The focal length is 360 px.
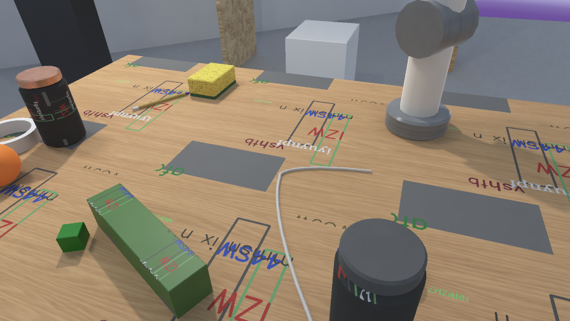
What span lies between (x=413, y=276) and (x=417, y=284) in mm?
11

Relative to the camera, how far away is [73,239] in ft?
1.40

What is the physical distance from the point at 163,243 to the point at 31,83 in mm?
370

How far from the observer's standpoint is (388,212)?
1.570 ft

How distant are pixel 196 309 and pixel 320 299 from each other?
128 millimetres

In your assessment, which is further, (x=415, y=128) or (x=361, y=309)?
(x=415, y=128)

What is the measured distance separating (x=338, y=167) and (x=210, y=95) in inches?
13.60

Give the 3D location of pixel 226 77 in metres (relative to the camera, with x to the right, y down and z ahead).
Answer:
(-0.126, -0.180, 0.787)

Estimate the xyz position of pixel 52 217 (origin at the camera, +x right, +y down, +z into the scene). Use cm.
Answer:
(-31.0, 7.6, 48.5)

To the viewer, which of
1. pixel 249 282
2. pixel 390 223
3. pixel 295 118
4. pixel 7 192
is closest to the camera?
pixel 390 223

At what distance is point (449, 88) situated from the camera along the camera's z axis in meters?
2.63

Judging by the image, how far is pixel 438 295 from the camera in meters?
0.38

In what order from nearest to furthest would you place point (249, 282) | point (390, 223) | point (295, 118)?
point (390, 223) < point (249, 282) < point (295, 118)

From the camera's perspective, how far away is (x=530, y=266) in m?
0.40

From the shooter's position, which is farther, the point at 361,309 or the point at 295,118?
the point at 295,118

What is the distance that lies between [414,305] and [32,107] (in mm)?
613

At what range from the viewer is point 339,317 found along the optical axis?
0.28 metres

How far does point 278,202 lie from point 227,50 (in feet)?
8.32

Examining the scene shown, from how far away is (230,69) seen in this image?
0.80 metres

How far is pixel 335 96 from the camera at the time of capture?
76.1 centimetres

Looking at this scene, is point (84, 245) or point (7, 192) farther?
point (7, 192)

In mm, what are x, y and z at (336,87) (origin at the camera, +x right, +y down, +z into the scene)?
(114, -160, 797)

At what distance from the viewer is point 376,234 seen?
268mm
